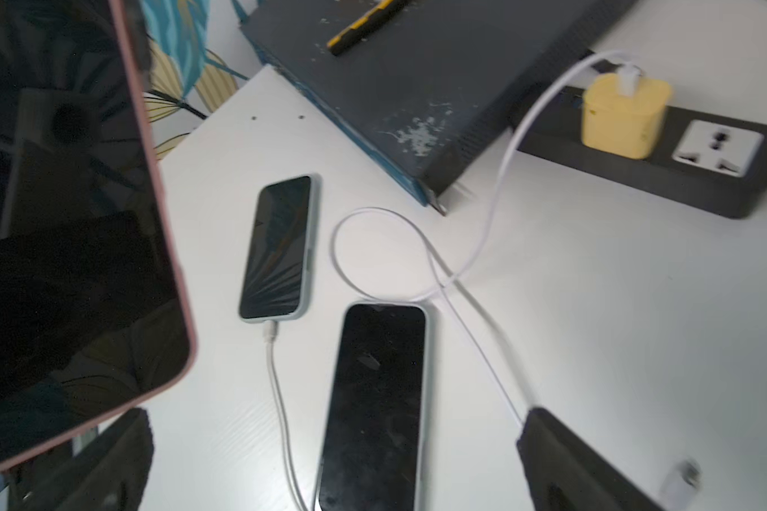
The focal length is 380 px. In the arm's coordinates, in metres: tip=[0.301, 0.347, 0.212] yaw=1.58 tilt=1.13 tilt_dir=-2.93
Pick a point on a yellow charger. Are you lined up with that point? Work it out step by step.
Yellow charger: at (623, 114)
Going straight down, the gripper lands at: (455, 479)
Offset right in the picture ≈ 0.145 m
Offset up in the picture ≈ 0.174 m
Picture right, in the arm's axes = (cos(yaw), sin(yaw)) = (cos(1.58), sin(1.58)) = (-0.009, 1.000)
Picture up, in the arm's axes = (-sin(yaw), cos(yaw)) = (-1.000, -0.009)
Move = offset right · picture right + offset up · picture up = 0.145 · (-0.009, 1.000) + 0.174 · (-1.000, -0.009) = (-0.175, 0.143) m
Target = tip + move = (0.301, 0.347) + (-0.175, 0.143) = (0.126, 0.490) m
Length of the move = √((-0.175)² + 0.143²) = 0.226 m
Lined up (within 0.02 m)? 0.226 ≥ 0.02, so no
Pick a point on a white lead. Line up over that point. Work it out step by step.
White lead: at (277, 386)
Going straight down, the gripper lands at: (455, 479)
Offset right in the picture ≈ -0.138 m
Offset up in the picture ≈ 0.063 m
Picture right, in the arm's axes = (cos(yaw), sin(yaw)) = (cos(1.58), sin(1.58)) = (-0.009, 1.000)
Picture up, in the arm's axes = (-sin(yaw), cos(yaw)) = (-1.000, -0.009)
Move = offset right · picture right + offset up · picture up = -0.138 · (-0.009, 1.000) + 0.063 · (-1.000, -0.009) = (-0.062, -0.139) m
Target = tip + move = (0.301, 0.347) + (-0.062, -0.139) = (0.239, 0.208) m
Length of the move = √((-0.062)² + (-0.139)²) = 0.152 m
Lined up already (within 0.02 m)? 0.152 ≥ 0.02, so no
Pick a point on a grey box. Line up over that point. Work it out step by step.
Grey box: at (504, 53)
Going straight down, the gripper lands at: (455, 479)
Offset right in the picture ≈ 0.100 m
Offset up in the picture ≈ 0.282 m
Picture right, in the arm's axes = (cos(yaw), sin(yaw)) = (cos(1.58), sin(1.58)) = (-0.009, 1.000)
Picture up, in the arm's axes = (-sin(yaw), cos(yaw)) = (-1.000, -0.009)
Move = offset right · picture right + offset up · picture up = 0.100 · (-0.009, 1.000) + 0.282 · (-1.000, -0.009) = (-0.283, 0.097) m
Target = tip + move = (0.301, 0.347) + (-0.283, 0.097) = (0.018, 0.444) m
Length of the move = √((-0.283)² + 0.097²) = 0.299 m
Lined up already (within 0.02 m)? 0.299 ≥ 0.02, so no
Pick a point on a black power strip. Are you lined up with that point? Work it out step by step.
Black power strip: at (717, 180)
Going straight down, the gripper lands at: (455, 479)
Offset right in the picture ≈ 0.187 m
Offset up in the picture ≈ 0.139 m
Picture right, in the arm's axes = (cos(yaw), sin(yaw)) = (cos(1.58), sin(1.58)) = (-0.009, 1.000)
Picture up, in the arm's axes = (-sin(yaw), cos(yaw)) = (-1.000, -0.009)
Move = offset right · picture right + offset up · picture up = 0.187 · (-0.009, 1.000) + 0.139 · (-1.000, -0.009) = (-0.141, 0.186) m
Target = tip + move = (0.301, 0.347) + (-0.141, 0.186) = (0.160, 0.533) m
Length of the move = √((-0.141)² + 0.186²) = 0.233 m
Lined up (within 0.02 m)? 0.233 ≥ 0.02, so no
